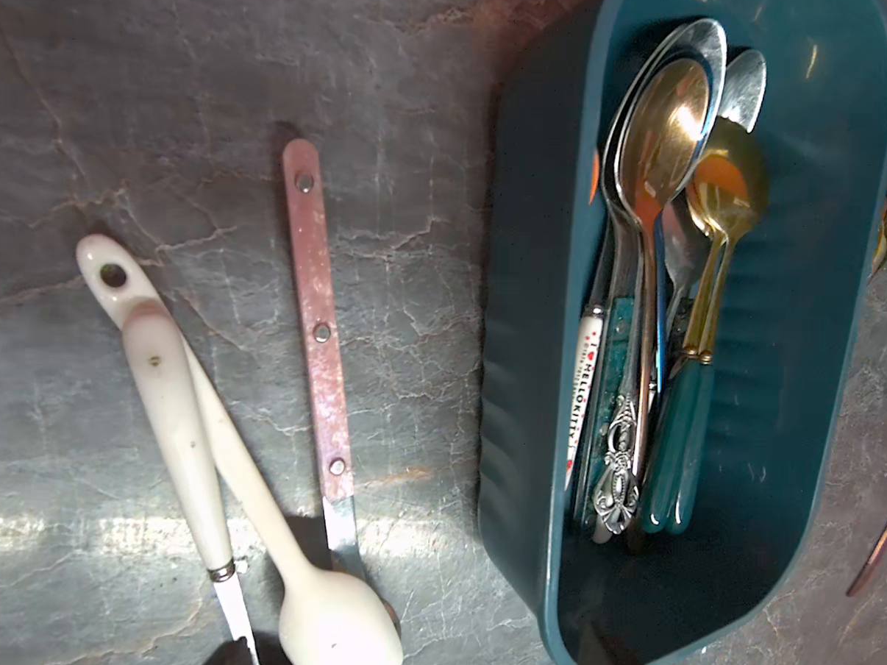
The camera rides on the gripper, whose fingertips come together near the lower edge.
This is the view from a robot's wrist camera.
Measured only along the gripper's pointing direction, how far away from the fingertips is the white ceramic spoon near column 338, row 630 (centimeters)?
Still 5.9 cm.
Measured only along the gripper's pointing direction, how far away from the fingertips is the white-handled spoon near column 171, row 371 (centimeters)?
Still 7.0 cm.
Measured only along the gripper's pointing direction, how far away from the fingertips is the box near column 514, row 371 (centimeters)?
Still 9.7 cm.
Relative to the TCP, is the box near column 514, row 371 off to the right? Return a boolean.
True
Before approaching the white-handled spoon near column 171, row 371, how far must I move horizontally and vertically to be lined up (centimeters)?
7.3 cm to the left and 2.4 cm up.
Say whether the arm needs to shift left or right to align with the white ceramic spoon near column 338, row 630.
Looks like left.
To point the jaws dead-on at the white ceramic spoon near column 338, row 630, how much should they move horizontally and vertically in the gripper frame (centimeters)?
Move the gripper 2.9 cm to the left and 6.7 cm down.
